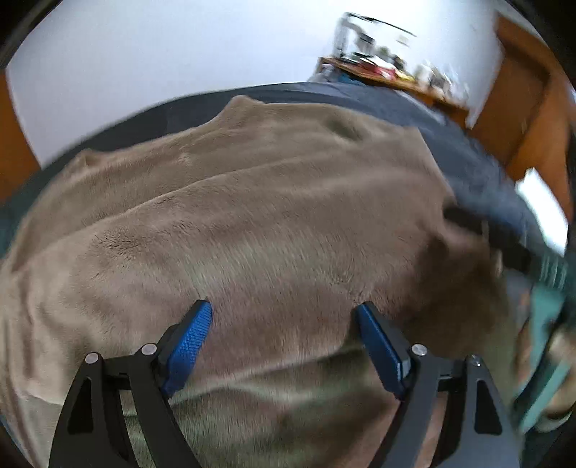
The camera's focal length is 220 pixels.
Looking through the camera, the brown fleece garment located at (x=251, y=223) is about fourteen centimetres away.
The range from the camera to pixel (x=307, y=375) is ten centimetres.
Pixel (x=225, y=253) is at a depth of twelve centimetres.
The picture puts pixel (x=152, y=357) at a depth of six centimetres.
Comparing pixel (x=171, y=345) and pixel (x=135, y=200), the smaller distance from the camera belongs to pixel (x=171, y=345).
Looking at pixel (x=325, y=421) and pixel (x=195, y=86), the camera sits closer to pixel (x=325, y=421).
